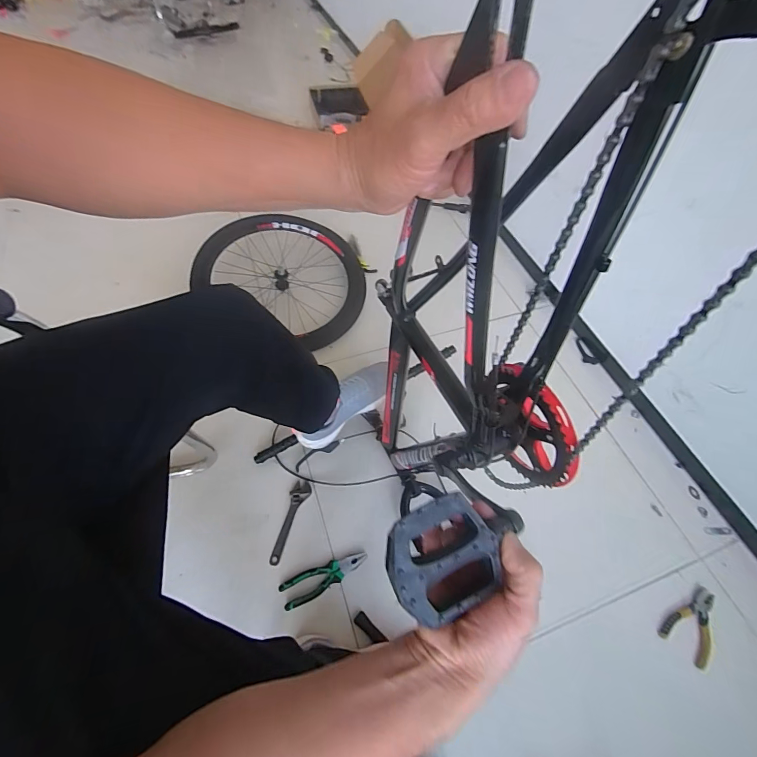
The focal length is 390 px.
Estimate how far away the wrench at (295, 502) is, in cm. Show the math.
Edge pixels: (306, 480), (269, 563)
Actual span parallel to the image plane: about 21.1 cm
Apparent span = sqrt((306 - 269)^2 + (563 - 480)^2) = 91 px
Depth = focal length * actual span / apparent span = 390 * 21.1 / 91 = 90.4 cm
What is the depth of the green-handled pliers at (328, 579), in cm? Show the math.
Edge pixels: (285, 604), (364, 560)
Actual span parallel to the image plane: about 19.5 cm
Apparent span = sqrt((364 - 285)^2 + (604 - 560)^2) = 90 px
Depth = focal length * actual span / apparent span = 390 * 19.5 / 90 = 84.5 cm
